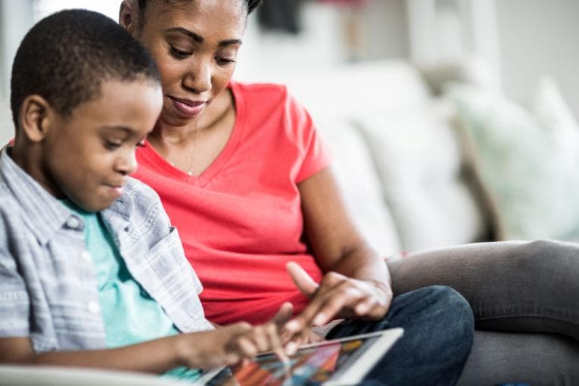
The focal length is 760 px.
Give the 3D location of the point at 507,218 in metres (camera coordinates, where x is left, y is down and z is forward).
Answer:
(-0.69, 0.08, 2.39)

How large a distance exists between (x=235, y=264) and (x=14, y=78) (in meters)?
0.50

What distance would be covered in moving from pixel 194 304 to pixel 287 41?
3.75m

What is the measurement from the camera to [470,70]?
2.90m

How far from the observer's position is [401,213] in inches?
88.4

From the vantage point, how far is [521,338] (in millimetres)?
1229

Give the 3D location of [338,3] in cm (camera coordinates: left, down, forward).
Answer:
(-30, -117, 468)

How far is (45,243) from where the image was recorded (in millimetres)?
945

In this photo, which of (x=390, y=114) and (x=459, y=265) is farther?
(x=390, y=114)

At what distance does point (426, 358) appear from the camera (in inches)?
42.2

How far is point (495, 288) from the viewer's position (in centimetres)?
123

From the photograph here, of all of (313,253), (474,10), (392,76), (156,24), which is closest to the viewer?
(156,24)

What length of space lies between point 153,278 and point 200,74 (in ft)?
1.11

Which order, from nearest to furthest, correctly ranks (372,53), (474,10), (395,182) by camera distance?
1. (395,182)
2. (474,10)
3. (372,53)

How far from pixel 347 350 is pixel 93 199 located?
0.38m

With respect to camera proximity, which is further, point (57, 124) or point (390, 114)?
point (390, 114)

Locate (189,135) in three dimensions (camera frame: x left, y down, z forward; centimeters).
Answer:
(18, -11, 139)

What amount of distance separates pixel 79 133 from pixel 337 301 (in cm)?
41

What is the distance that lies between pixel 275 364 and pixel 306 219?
48 centimetres

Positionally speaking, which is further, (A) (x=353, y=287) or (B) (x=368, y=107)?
(B) (x=368, y=107)

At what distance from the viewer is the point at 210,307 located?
130cm

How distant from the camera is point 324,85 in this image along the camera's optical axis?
8.12 ft

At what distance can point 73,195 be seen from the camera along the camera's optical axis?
3.21 ft
